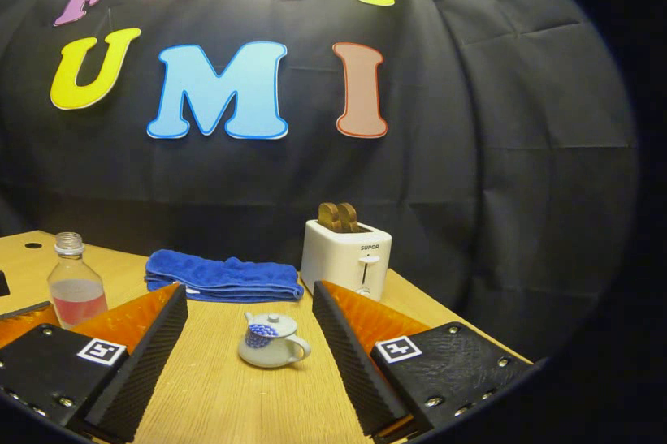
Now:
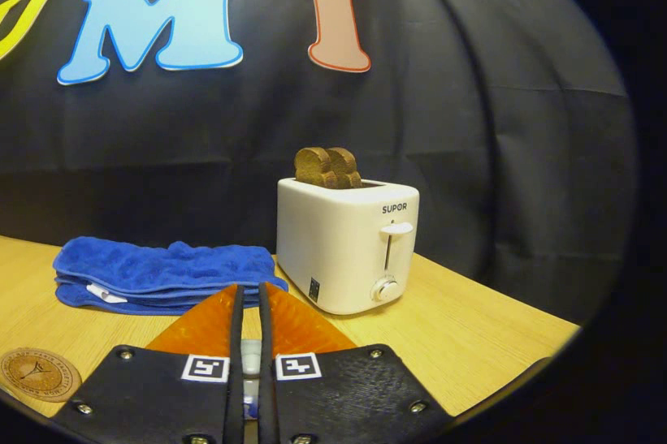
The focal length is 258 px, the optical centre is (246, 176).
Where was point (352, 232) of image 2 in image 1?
[342, 260]
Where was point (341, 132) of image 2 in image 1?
[358, 186]
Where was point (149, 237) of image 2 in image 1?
[208, 252]
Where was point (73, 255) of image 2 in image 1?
[159, 262]
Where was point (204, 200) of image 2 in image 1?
[254, 230]
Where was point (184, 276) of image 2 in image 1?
[238, 279]
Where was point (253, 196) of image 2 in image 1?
[288, 231]
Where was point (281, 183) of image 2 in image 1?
[307, 223]
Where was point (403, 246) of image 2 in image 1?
[376, 270]
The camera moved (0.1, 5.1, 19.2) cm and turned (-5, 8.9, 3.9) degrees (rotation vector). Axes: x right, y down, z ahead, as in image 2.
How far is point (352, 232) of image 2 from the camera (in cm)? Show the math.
In image 1: (342, 260)
Lens distortion: too large to triangulate
Depth ≈ 22.7 cm
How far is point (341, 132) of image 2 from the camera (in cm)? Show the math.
In image 1: (358, 186)
Lens distortion: too large to triangulate
Depth ≈ 46.9 cm
